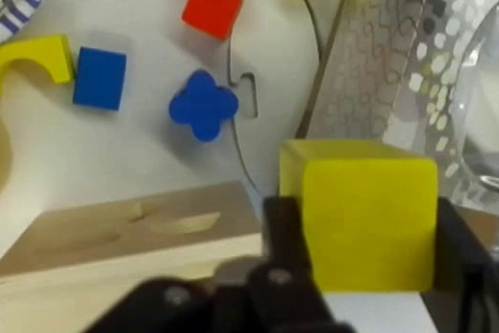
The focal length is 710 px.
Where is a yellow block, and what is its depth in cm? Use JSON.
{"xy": [363, 186], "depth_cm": 15.2}
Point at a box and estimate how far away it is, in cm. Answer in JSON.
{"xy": [466, 3], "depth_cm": 29.2}
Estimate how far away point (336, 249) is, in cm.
15.3
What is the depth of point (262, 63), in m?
0.47
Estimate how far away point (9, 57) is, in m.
0.43
